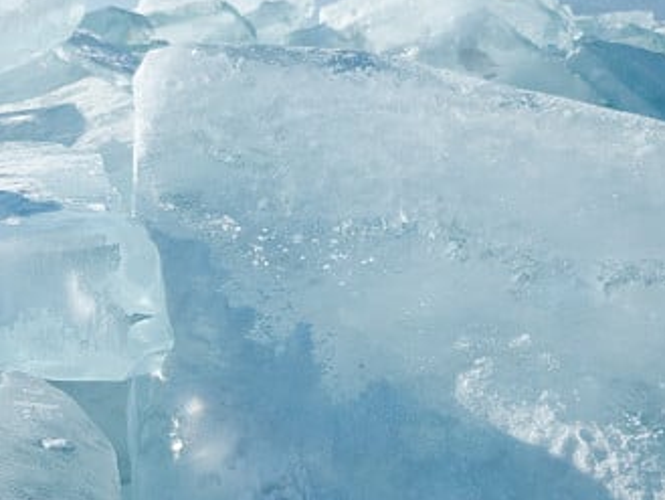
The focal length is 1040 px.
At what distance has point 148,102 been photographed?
1501mm

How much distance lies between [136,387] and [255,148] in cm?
38

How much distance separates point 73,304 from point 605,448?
630 millimetres

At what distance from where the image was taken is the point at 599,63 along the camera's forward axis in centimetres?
400

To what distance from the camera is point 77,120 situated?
272cm

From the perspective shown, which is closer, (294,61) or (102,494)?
(102,494)

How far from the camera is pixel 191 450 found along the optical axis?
1.08m

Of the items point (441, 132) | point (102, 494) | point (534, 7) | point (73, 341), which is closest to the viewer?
point (102, 494)

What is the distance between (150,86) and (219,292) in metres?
0.43

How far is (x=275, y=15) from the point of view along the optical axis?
545cm

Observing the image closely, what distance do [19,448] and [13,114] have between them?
2.10 metres

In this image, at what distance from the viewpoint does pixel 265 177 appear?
138cm

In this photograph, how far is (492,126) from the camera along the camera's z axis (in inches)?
58.1

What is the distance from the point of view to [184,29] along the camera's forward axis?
16.2ft

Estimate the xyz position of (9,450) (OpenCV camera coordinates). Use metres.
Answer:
(-0.30, 0.19, 0.95)

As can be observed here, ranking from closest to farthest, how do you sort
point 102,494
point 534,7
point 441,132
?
point 102,494, point 441,132, point 534,7

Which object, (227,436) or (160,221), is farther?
(160,221)

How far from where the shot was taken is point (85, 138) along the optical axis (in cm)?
251

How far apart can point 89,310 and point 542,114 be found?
0.70 m

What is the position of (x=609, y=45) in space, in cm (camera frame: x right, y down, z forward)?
(107, -79, 415)

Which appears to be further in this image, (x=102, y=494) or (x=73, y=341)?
(x=73, y=341)

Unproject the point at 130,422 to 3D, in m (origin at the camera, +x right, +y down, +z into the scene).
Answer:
(-0.25, 0.21, 1.25)

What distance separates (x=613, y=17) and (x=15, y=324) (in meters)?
5.66
